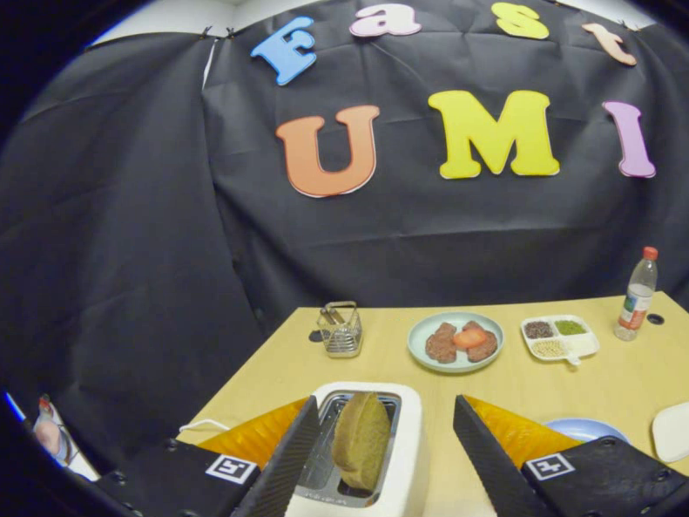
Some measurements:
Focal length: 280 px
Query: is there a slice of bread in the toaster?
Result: yes, a slice of bread is sticking up out of the toaster.
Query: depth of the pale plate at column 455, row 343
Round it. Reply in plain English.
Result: Looking through the camera, the pale plate at column 455, row 343 is about 51cm away.
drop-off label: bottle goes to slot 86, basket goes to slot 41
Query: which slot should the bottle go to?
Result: slot 86
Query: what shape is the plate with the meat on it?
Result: round
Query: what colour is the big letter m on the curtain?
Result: the big m is yellow.
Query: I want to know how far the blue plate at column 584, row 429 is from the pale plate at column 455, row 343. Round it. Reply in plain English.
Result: Measured in 3D, the distance from the blue plate at column 584, row 429 to the pale plate at column 455, row 343 is 33cm.
